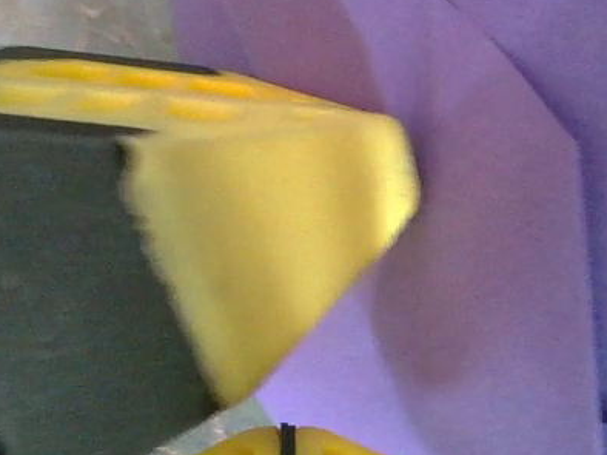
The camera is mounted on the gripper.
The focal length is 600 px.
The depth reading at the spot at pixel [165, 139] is 6.2cm.
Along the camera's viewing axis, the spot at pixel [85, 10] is 15.9cm out.
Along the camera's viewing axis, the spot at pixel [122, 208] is 6.3cm out.
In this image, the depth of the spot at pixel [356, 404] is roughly 11.3cm.
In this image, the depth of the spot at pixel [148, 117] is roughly 7.2cm.
